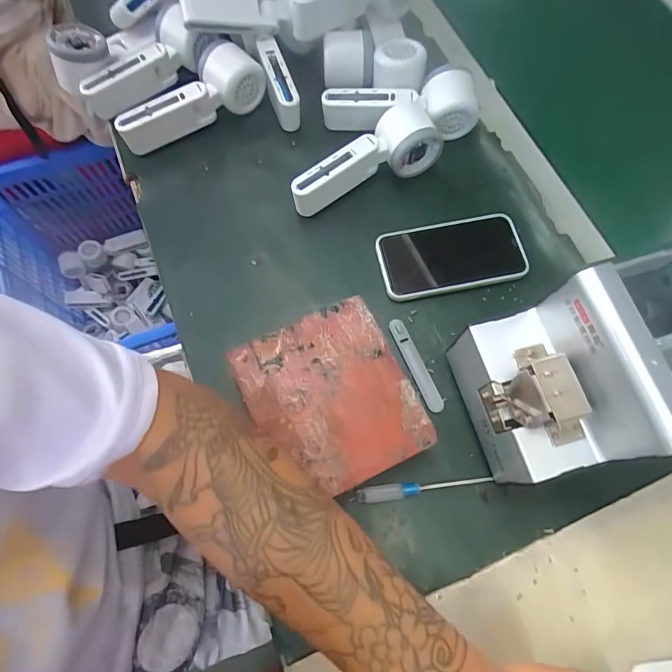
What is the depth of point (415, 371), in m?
0.398
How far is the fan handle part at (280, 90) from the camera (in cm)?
47.8
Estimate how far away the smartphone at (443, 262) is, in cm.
43.2
